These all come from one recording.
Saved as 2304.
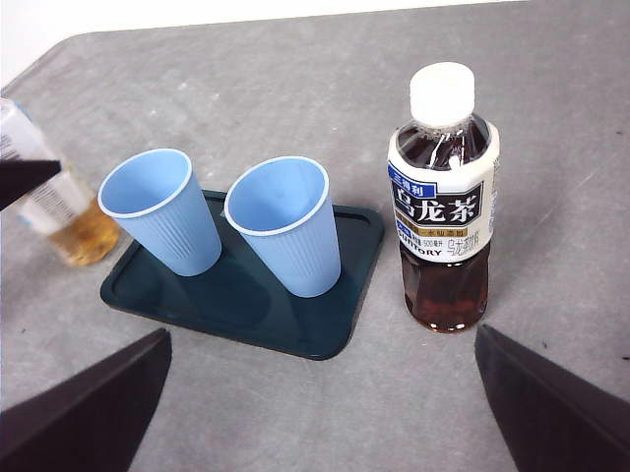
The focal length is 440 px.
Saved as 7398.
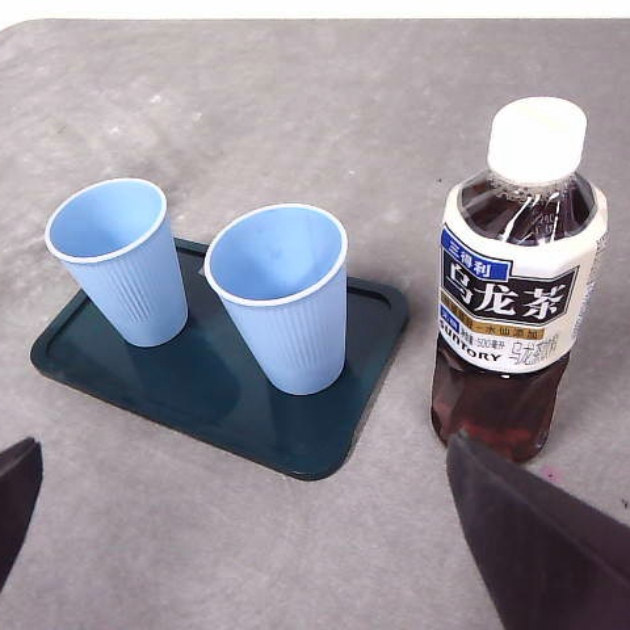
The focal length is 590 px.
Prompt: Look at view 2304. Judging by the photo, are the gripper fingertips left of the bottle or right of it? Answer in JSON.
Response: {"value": "left"}

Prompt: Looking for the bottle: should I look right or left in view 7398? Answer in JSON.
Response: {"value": "right"}

